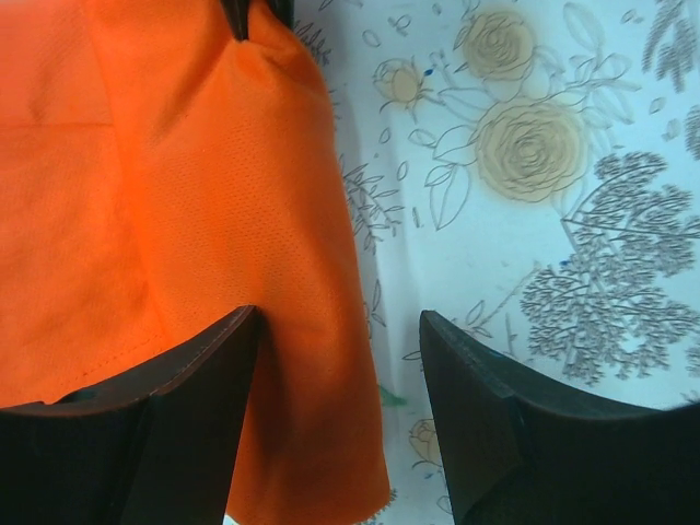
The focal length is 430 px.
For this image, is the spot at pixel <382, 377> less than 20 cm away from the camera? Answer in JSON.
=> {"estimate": true}
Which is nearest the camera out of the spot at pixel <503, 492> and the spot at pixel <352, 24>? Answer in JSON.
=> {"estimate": "spot at pixel <503, 492>"}
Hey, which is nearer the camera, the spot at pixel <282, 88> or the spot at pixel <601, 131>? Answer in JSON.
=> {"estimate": "spot at pixel <282, 88>"}
